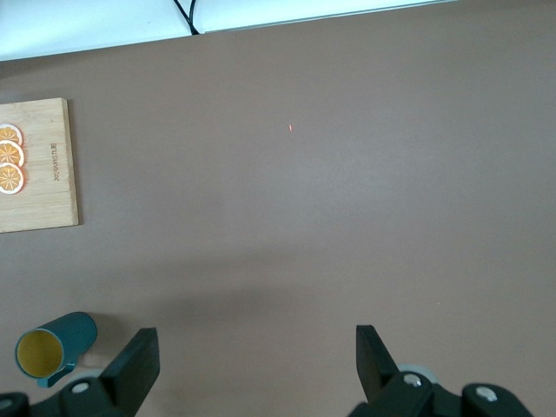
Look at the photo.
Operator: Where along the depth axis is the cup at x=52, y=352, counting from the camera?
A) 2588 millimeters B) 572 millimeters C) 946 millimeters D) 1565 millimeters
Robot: B
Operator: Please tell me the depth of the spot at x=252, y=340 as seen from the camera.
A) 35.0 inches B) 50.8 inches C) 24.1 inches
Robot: C
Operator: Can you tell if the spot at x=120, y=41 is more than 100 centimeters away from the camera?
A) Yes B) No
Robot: B
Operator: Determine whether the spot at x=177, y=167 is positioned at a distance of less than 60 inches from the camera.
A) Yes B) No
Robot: A
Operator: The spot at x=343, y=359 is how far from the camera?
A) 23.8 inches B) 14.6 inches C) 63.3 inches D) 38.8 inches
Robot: A
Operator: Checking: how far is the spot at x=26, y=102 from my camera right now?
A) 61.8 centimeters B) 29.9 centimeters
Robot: A
